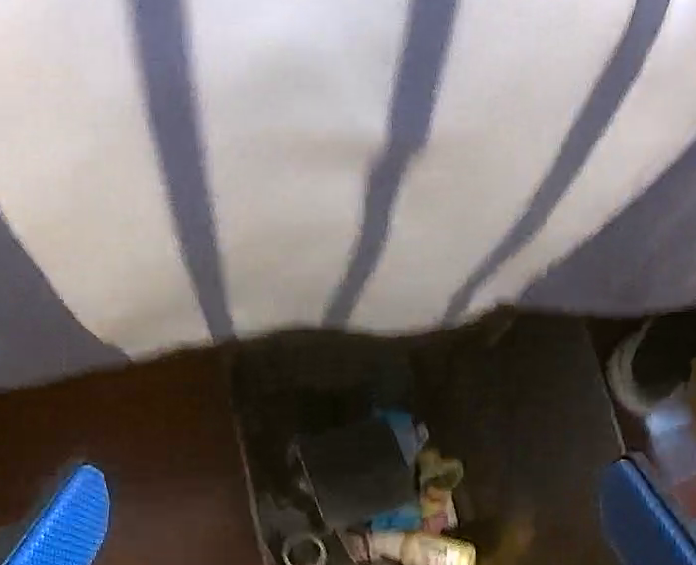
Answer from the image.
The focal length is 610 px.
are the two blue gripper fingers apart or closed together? apart
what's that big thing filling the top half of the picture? striped fabric
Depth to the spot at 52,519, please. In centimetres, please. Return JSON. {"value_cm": 8.5}
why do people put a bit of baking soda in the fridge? it helps absorb bad smells.
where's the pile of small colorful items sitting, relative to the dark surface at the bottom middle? on or in it
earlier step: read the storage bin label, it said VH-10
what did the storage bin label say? the storage bin label said VH-10.
